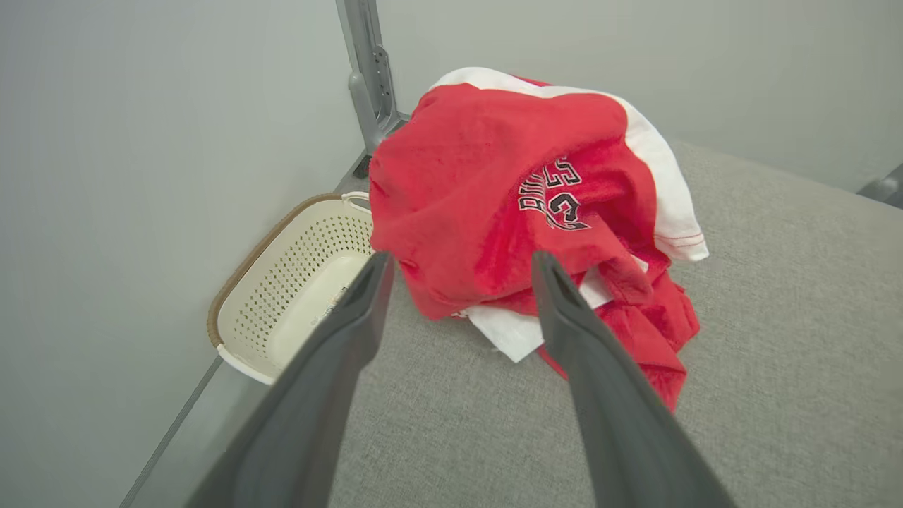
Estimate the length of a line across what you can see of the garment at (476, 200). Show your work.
Real size ≈ 22.6 cm
Opposite edges: (369, 166), (671, 262)
Size in the image = sqrt((671 - 369)^2 + (262 - 166)^2) = 317 px
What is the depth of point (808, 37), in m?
0.443
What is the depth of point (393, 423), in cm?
21.7
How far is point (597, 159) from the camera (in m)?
0.209
